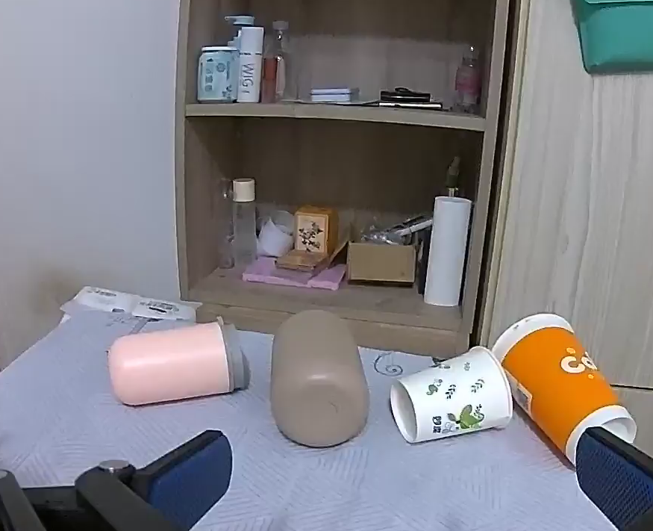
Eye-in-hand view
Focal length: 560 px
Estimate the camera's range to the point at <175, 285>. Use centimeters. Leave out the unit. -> 132.6
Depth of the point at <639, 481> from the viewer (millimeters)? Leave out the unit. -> 90
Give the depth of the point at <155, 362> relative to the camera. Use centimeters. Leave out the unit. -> 44.7
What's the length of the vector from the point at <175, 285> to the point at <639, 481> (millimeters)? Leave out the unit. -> 1310
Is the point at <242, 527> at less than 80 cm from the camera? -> Yes
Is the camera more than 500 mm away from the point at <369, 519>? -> No
